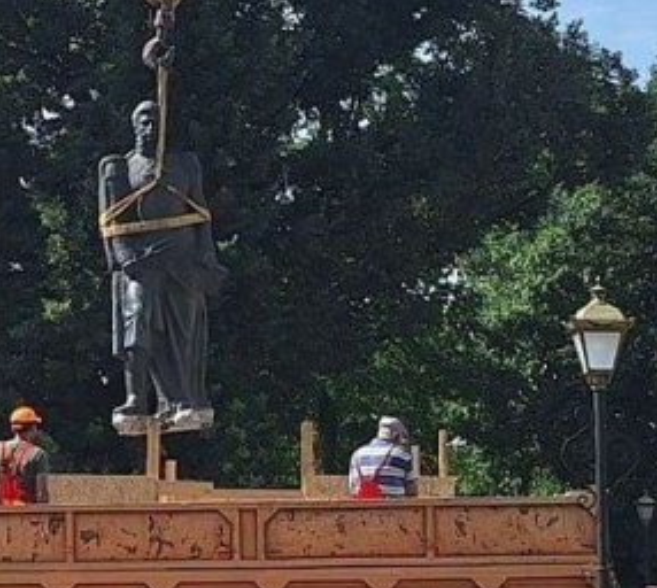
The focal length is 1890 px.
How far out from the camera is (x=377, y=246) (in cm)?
2849

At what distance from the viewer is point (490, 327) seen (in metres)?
41.6

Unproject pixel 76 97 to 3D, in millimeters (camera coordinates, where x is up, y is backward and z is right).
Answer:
(2841, -27125, -3633)

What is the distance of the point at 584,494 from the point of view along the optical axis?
43.7 feet

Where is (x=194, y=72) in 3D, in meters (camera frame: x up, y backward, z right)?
(3.04, -25.78, -1.84)

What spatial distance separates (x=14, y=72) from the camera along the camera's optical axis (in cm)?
2797

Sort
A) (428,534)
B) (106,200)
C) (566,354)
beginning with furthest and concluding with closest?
(566,354) > (106,200) > (428,534)

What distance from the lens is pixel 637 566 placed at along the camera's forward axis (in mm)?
40936

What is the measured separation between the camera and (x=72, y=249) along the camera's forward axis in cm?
2548

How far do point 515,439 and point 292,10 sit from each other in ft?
52.7

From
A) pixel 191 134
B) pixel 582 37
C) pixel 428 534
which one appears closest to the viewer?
pixel 428 534

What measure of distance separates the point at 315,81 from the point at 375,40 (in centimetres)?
109

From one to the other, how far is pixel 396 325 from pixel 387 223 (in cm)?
250

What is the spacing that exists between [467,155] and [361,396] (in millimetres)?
13391

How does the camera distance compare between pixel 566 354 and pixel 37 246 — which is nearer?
pixel 37 246

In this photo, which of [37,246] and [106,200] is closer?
[106,200]

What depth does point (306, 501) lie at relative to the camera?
13.1m

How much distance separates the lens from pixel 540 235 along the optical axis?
42.4 m

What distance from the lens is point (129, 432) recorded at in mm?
16255

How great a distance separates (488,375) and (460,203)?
44.4 feet

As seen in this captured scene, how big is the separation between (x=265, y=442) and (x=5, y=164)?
272 inches

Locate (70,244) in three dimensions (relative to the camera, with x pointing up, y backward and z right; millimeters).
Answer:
(672, -25448, -3505)

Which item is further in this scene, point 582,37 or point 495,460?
point 495,460
